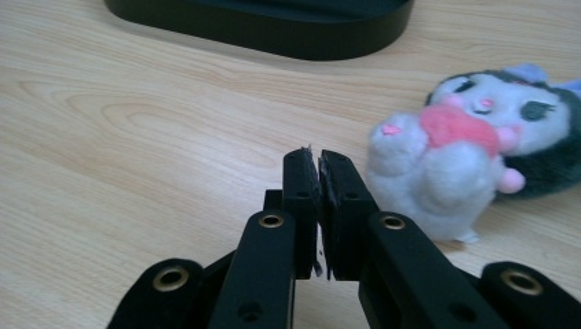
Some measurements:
measured depth of the spot at pixel [440, 110]:
13.1 cm
the plush toy at [472, 145] distance from viewpoint:
11.5 cm
distance the spot at pixel [455, 48] to the spot at pixel [440, 110]:
13.0 cm
the plush toy at [472, 145]–the spot at pixel [60, 313] distance:
18.1 cm
the spot at pixel [492, 281] or the spot at pixel [455, 48] in front:
the spot at pixel [492, 281]
farther of the spot at pixel [17, 280] and the spot at pixel [411, 73]:
the spot at pixel [411, 73]
